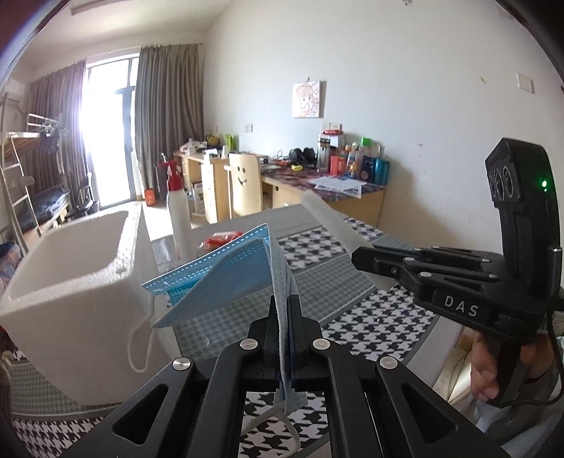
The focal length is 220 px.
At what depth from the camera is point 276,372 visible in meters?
0.068

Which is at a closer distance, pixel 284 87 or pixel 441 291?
pixel 441 291

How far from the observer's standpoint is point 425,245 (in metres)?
1.049

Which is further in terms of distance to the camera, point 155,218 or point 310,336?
point 155,218

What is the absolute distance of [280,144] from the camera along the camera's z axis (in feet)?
5.850

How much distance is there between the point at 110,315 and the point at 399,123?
134.4 centimetres

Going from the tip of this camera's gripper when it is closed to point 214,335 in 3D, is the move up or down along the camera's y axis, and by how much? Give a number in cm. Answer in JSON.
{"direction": "down", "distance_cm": 8.5}

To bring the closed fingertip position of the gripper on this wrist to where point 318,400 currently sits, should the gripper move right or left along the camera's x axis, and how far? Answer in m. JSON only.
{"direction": "right", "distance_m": 0.038}

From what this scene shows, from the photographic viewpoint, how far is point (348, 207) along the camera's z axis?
91.2 cm

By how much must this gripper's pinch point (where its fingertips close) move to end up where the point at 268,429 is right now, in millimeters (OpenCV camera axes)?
(-15, 149, 29)

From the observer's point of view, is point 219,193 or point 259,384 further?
point 219,193

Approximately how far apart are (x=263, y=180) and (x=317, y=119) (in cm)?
72.3

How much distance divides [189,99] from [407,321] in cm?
402.4

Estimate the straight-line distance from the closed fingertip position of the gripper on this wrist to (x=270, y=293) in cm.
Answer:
21.8

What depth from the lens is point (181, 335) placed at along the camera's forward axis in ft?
0.835

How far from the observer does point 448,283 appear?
0.088 m

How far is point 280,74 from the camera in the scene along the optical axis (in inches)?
58.04

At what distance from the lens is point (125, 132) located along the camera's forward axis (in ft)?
8.221

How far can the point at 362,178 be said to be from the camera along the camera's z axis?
1164 mm

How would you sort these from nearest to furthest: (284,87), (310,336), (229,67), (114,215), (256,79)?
(310,336)
(114,215)
(284,87)
(256,79)
(229,67)

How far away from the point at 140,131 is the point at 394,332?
3880mm

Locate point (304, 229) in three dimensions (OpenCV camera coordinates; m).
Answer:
(0.052, -0.041, 0.553)

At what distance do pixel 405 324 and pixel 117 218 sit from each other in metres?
0.430

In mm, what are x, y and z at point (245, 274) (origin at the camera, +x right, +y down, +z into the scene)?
(-22, 17, 124)

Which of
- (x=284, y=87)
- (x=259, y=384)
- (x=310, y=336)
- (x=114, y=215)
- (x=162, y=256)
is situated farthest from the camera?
(x=284, y=87)

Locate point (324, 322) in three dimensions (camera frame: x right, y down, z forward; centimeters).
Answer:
(5.7, 11.0, 29.2)

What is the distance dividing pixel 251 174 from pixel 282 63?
1.235 meters
